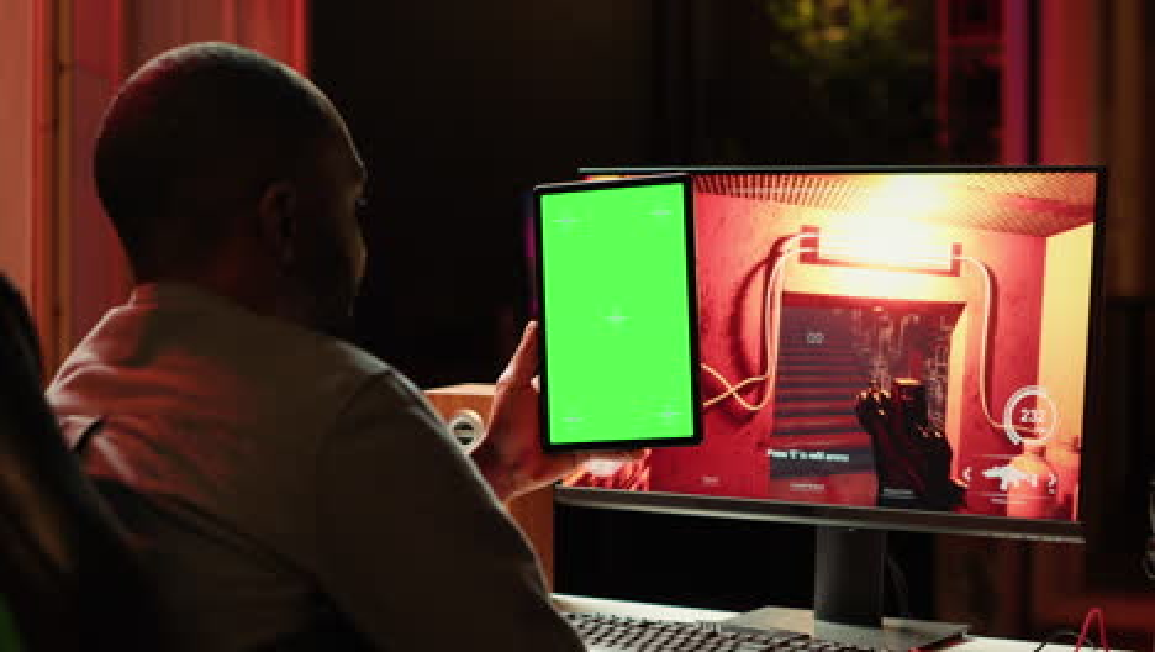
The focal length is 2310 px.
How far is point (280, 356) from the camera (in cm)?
163.4
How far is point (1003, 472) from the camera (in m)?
2.194
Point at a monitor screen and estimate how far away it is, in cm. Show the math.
Position in the image: (884, 351)
Edges: (563, 485), (1097, 287)
Apparent span = √((1097 − 563)² + (485 − 287)²) = 570 px
Real span ≈ 55.1 cm
Depth = focal length × real span ÷ apparent span = 2310 × 55.1 ÷ 570 = 223.3 cm
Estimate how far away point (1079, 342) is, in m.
2.175
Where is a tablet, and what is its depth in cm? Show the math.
Position in the image: (618, 314)
Edges: (615, 181), (620, 445)
Apparent span = √((620 − 615)² + (445 − 181)²) = 264 px
Real span ≈ 25.7 cm
Depth = focal length × real span ÷ apparent span = 2310 × 25.7 ÷ 264 = 224.9 cm
